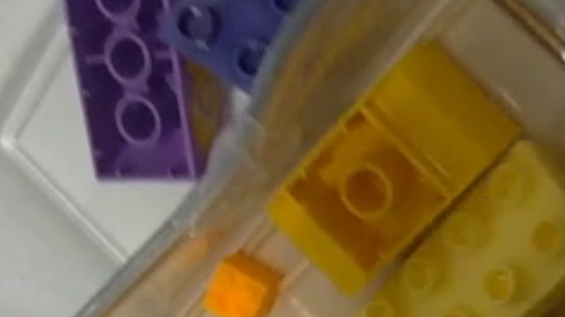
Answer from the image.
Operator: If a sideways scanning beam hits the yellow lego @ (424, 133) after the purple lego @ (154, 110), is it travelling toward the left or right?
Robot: Right.
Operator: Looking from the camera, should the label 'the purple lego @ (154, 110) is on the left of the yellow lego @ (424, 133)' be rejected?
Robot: No.
